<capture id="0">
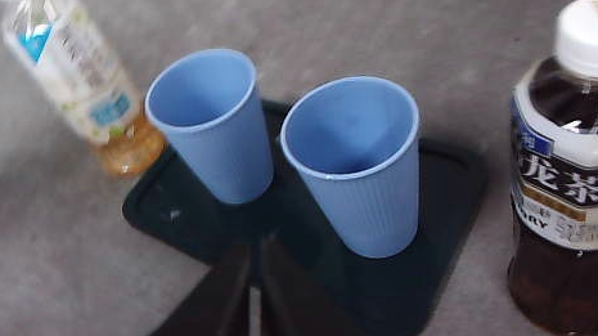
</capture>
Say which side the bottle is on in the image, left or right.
Left.
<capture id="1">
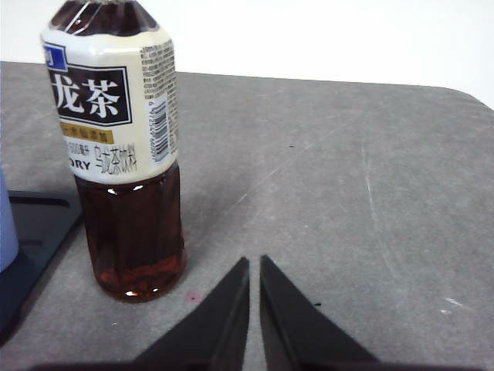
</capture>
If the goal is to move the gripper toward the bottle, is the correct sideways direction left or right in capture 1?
Left.
